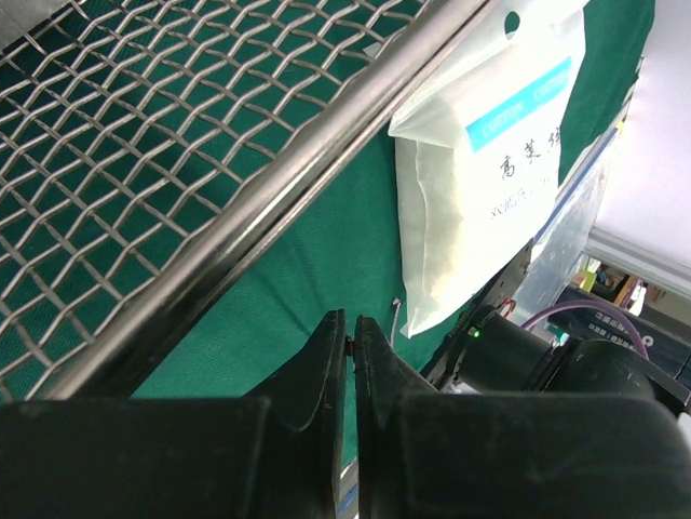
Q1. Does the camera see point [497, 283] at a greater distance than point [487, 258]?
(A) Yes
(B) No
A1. (A)

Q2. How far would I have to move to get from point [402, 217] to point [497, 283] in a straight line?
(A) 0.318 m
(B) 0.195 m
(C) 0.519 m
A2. (B)

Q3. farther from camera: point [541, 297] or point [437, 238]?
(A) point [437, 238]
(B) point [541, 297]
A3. (B)

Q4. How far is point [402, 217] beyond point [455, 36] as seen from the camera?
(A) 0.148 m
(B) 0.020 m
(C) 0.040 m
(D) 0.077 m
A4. (A)

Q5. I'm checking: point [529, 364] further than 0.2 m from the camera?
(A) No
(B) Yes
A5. (B)

